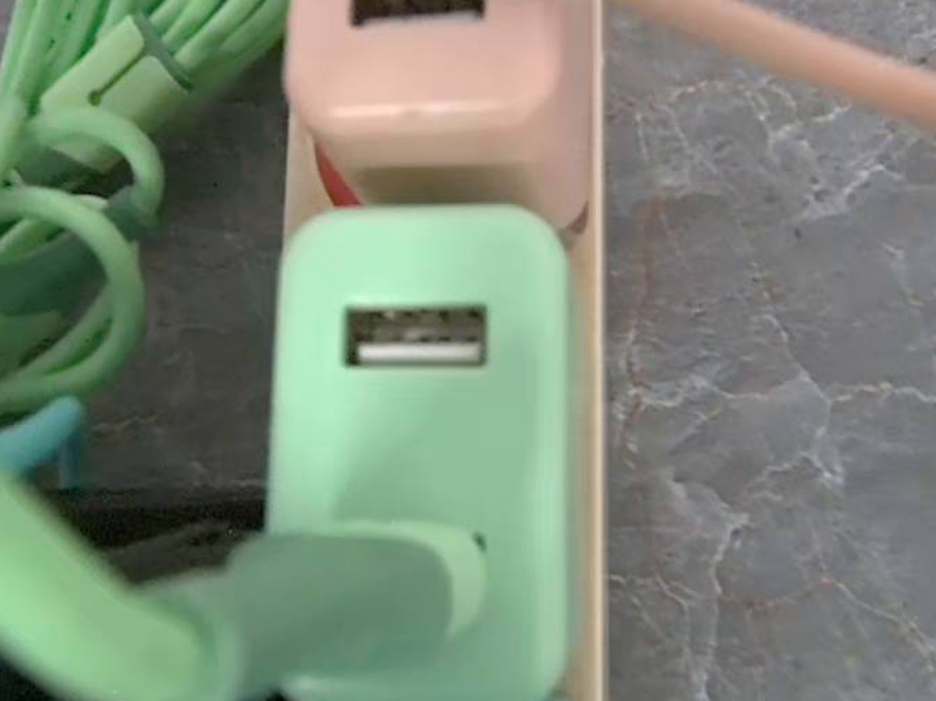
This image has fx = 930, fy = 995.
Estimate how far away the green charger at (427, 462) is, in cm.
8.2
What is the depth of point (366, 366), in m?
0.08
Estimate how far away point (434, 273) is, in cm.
8.2
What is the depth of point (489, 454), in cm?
8.0
